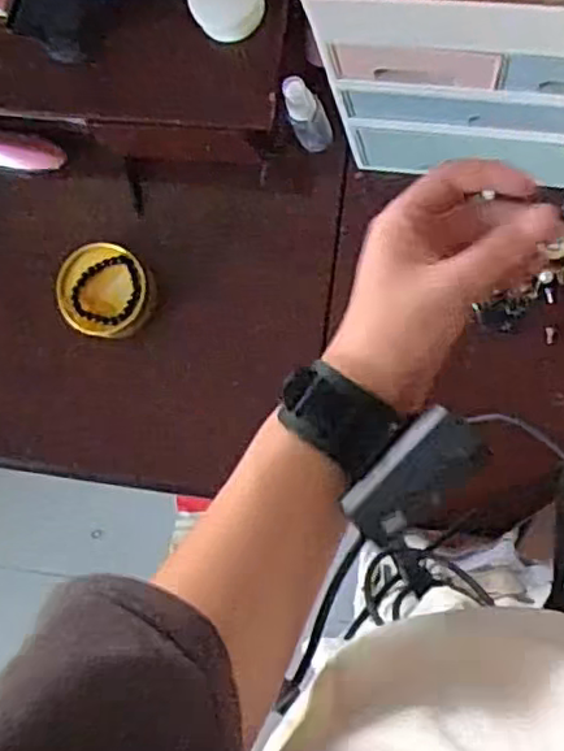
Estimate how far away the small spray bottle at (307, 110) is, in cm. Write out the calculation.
Endpoints: (288, 77), (323, 152)
Real span: about 6.9 cm
Apparent span = sqrt((323 - 288)^2 + (152 - 77)^2) = 83 px
Focal length: about 770 px
Depth = focal length * real span / apparent span = 770 * 6.9 / 83 = 64.0 cm
